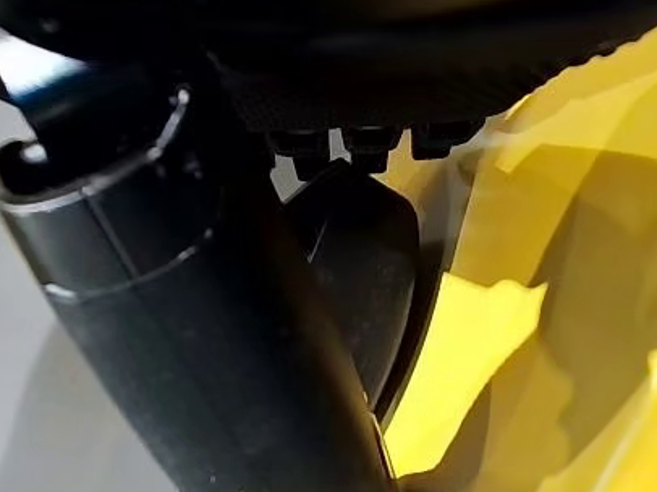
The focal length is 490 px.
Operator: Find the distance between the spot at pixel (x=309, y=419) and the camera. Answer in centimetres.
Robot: Estimated at 6.3 centimetres.
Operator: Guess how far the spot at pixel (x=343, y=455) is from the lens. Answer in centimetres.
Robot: I'd say 6.7 centimetres.
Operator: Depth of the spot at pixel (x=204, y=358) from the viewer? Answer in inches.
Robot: Depth: 2.2 inches.
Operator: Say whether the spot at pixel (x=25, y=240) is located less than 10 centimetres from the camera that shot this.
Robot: yes
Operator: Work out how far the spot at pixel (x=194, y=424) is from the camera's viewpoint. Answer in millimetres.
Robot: About 59 millimetres.
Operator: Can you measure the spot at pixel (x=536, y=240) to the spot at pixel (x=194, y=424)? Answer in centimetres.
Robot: Best guess: 7.9 centimetres.
